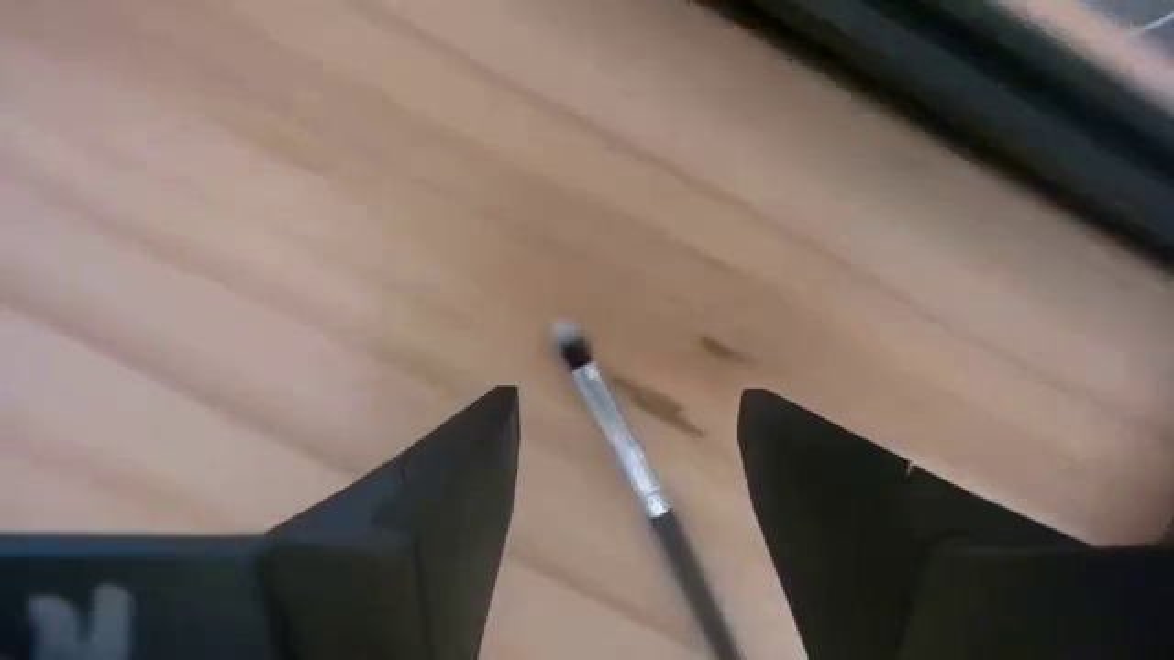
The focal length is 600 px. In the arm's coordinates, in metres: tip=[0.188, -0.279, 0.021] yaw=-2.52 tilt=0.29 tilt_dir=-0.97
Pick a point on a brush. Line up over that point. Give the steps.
Brush: pixel (620, 440)
Going straight down, the gripper lands at: (626, 401)
Error right in the picture ≈ -0.001 m
Error up in the picture ≈ -0.009 m
Picture right, in the arm's axes = (cos(yaw), sin(yaw)) = (cos(-2.52), sin(-2.52)) = (-0.813, -0.582)
Picture up, in the arm's axes = (-sin(yaw), cos(yaw)) = (0.582, -0.813)
Move = error right × picture right + error up × picture up = -0.001 × (-0.813, -0.582) + (-0.009) × (0.582, -0.813) = (-0.004, 0.008) m
New position = tip + move = (0.188, -0.279) + (-0.004, 0.008) = (0.184, -0.271) m
Distance to move = √((-0.004)² + 0.008²) = 0.009 m
Lined up before the move (within 0.02 m)? 0.009 < 0.02, so yes
